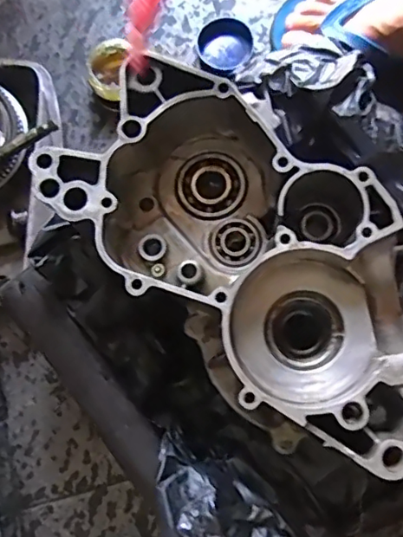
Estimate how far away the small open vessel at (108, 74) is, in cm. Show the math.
Edges: (114, 38), (103, 100)
True span ≈ 6.6 cm
Span in the image = √((114 − 103)² + (100 − 38)²) = 63 px
Focal length ≈ 550 px
Depth = focal length × true span / span in the image = 550 × 6.6 / 63 = 57.6 cm
